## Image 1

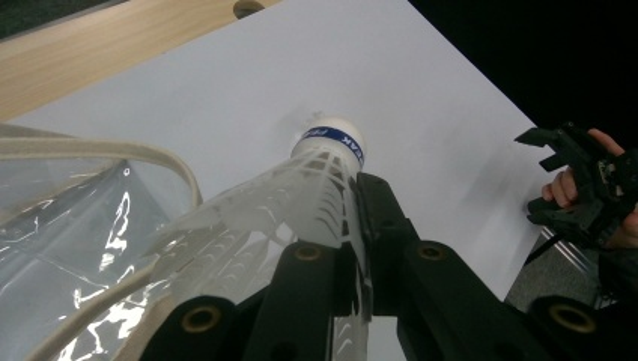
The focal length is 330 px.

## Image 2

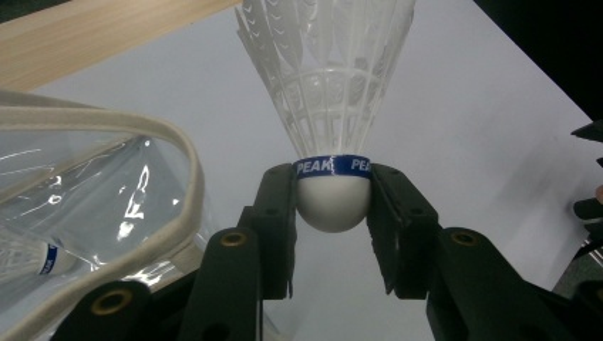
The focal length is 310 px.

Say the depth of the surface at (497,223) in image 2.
The camera is 14.3 inches from the surface at (497,223) in image 2.
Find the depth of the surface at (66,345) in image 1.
10.5 inches or so.
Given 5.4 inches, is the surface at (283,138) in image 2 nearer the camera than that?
no
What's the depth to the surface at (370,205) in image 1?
About 3.6 inches.
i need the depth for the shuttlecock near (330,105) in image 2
I'd estimate 3.7 inches.
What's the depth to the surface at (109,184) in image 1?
The depth is 12.3 inches.
